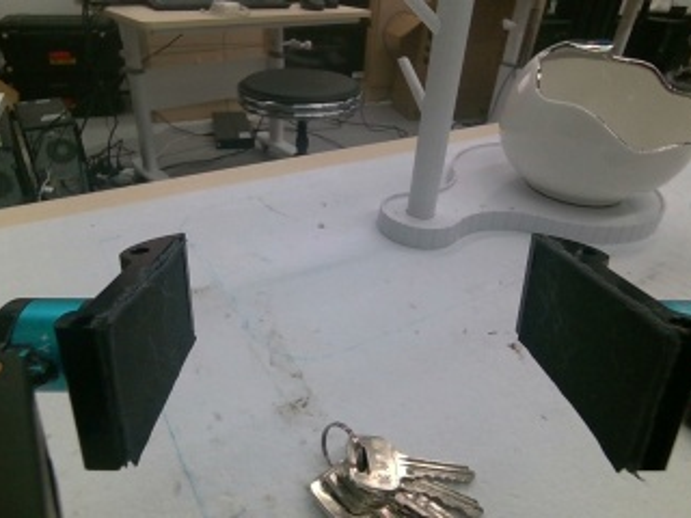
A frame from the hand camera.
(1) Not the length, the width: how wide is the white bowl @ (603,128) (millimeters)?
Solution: 124 mm.
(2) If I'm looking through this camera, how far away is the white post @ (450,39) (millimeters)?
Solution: 262 mm.
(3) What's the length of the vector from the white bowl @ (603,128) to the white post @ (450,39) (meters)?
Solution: 0.12 m.
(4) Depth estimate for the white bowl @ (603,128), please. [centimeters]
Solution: 30 cm.
